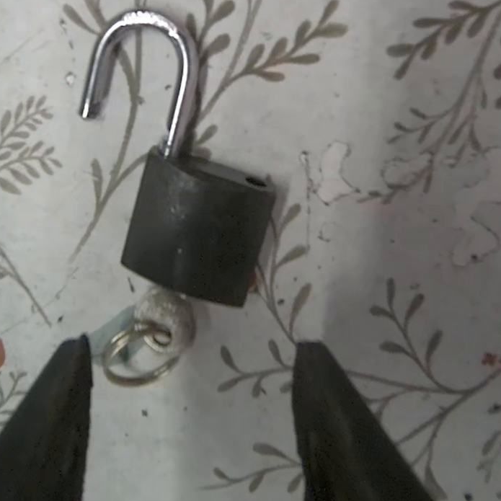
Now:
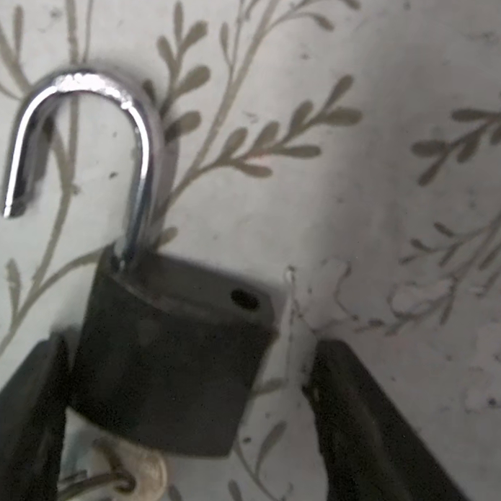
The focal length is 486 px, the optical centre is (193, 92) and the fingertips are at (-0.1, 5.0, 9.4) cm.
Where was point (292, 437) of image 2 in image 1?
[316, 297]
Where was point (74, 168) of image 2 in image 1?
[139, 83]
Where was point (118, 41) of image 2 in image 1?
out of view
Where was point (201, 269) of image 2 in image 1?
[234, 158]
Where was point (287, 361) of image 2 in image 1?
[307, 230]
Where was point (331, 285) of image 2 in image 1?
[336, 165]
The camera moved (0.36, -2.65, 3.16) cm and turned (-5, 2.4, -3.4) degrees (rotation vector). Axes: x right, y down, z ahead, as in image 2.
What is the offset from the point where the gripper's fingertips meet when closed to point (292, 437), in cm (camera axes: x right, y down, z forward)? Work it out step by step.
Same point in image 1: (316, 297)
Lens distortion: small
With the camera's turn undone = (316, 297) rotated by (5, -2.4, 3.4) degrees = (280, 253)
Disparity in y = 253 - 437 = -184 px
Pixels from centre = 253 - 92 = 161 px
Depth = (focal length · move down - pixels from centre · move ahead) / disparity = (486 · (-2.65) - 161 · 3.16) / (-184) = (-1287.9 - 508.76) / (-184) = -1796.66 / (-184) = 9.8 cm
Right of the camera ≈ 2.0 cm
Down from the camera ≈ 6.5 cm
From the fingertips = (right, down, depth) - fingertips = (2.0, 6.5, 9.8) - (-0.1, 5.0, 9.4) = (2.1, 1.5, 0.4) cm
Between the fingers? maybe
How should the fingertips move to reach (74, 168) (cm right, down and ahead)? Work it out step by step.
Same point in image 1: (139, 83)
Lens distortion: small
With the camera's turn undone = (139, 83) rotated by (5, -2.4, 3.4) degrees = (120, 36)
Disparity in y = 36 - 168 = -132 px
Pixels from centre = 36 - 92 = -56 px
Depth = (focal length · move down - pixels from centre · move ahead) / disparity = (486 · (-2.65) - (-56) · 3.16) / (-132) = (-1287.9 - (-176.96)) / (-132) = -1110.94 / (-132) = 8.4 cm
Right of the camera = (x - centre x) · depth / focal length = (74 - 193) · 8.4 / 486 = -2.1 cm
Down from the camera = (y - centre y) · depth / focal length = (168 - 92) · 8.4 / 486 = 1.3 cm
From the fingertips = (right, down, depth) - fingertips = (-2.1, 1.3, 8.4) - (-0.1, 5.0, 9.4) = (-2.0, -3.7, -1.0) cm
Between the fingers? no
